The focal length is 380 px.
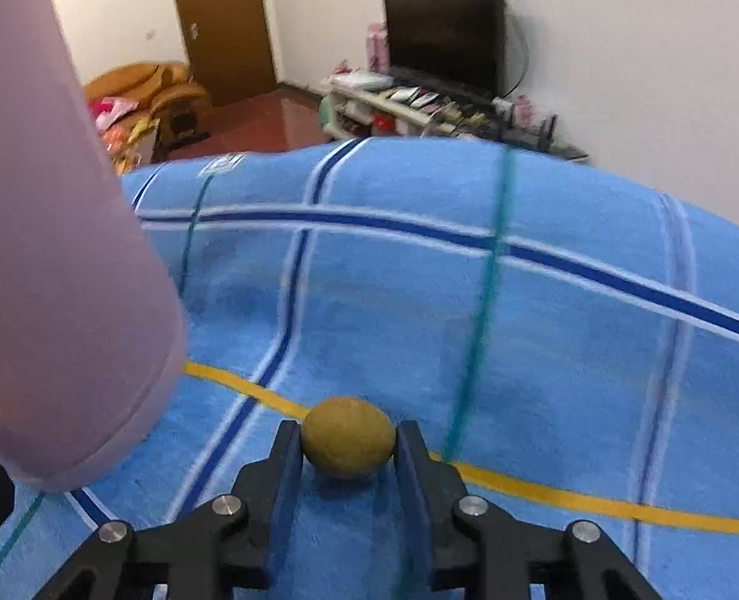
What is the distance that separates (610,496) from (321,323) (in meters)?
0.131

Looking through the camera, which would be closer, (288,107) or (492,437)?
(492,437)

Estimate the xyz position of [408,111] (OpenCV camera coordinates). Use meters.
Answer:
(0.170, -0.785, 1.453)

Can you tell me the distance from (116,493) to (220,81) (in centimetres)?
425.8

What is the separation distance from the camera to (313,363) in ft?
0.488

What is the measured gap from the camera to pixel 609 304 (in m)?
0.123

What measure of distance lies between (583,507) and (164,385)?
164mm

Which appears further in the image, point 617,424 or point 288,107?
point 288,107

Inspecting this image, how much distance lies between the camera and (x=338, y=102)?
6.577ft

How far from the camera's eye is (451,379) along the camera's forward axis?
0.130 m

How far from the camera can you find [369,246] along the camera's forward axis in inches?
5.91

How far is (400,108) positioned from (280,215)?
1.550 metres

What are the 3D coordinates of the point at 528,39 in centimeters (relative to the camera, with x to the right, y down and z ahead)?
(61.9, -101.2, 112.9)

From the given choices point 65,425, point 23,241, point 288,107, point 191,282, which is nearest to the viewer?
point 23,241

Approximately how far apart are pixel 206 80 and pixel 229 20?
2.319 feet

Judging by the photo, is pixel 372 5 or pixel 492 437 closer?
pixel 492 437

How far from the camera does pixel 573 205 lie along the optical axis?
0.443 ft

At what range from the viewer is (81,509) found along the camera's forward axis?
10.2cm

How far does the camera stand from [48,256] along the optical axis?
0.268ft

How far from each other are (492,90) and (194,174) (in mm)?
1439

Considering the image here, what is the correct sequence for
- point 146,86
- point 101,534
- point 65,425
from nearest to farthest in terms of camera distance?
point 101,534 < point 65,425 < point 146,86

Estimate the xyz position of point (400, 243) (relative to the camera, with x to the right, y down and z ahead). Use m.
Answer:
(0.012, -0.022, 0.146)

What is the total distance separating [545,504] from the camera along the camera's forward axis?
0.340 ft
